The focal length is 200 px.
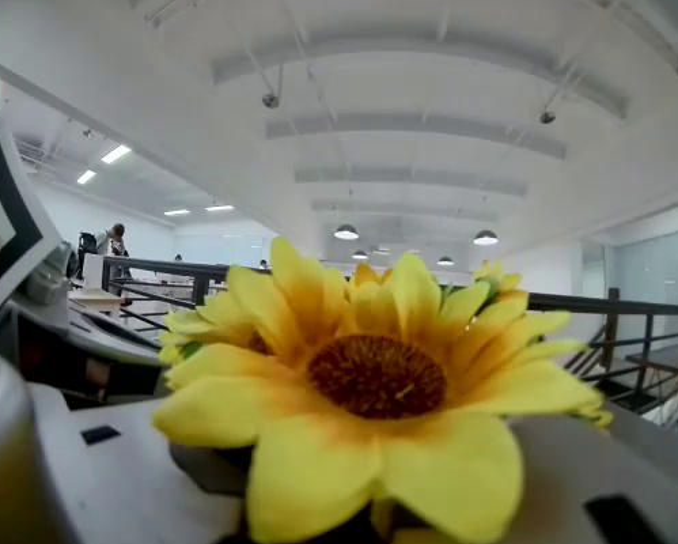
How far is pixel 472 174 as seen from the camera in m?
3.452

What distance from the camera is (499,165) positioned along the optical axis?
2998 millimetres

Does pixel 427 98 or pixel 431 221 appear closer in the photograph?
pixel 427 98

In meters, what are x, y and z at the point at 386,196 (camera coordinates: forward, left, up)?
(4.614, -1.116, 1.775)

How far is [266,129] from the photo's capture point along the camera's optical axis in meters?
3.058

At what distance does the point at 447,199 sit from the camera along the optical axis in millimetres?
4278

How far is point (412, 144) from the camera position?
3110 millimetres

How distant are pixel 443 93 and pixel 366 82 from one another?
3.478 ft

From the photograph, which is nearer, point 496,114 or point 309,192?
point 496,114

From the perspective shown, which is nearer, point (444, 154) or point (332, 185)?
point (444, 154)

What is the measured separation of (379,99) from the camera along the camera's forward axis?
2.403m

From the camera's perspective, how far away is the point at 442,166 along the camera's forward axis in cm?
346.3

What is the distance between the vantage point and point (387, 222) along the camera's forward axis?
557.1 centimetres

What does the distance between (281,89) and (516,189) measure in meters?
4.829

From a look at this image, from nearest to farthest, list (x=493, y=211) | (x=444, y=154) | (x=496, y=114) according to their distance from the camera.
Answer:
(x=496, y=114) < (x=444, y=154) < (x=493, y=211)

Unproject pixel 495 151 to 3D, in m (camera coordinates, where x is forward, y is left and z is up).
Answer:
(2.758, -2.704, 2.092)

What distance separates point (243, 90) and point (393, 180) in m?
3.113

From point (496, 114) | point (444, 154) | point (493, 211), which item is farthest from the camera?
point (493, 211)

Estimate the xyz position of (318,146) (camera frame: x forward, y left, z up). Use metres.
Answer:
(3.378, 0.371, 2.272)

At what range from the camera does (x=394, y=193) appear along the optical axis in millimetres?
4449

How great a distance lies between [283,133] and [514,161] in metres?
4.170

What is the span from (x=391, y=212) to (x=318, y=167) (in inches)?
82.28

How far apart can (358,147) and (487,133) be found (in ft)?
7.215
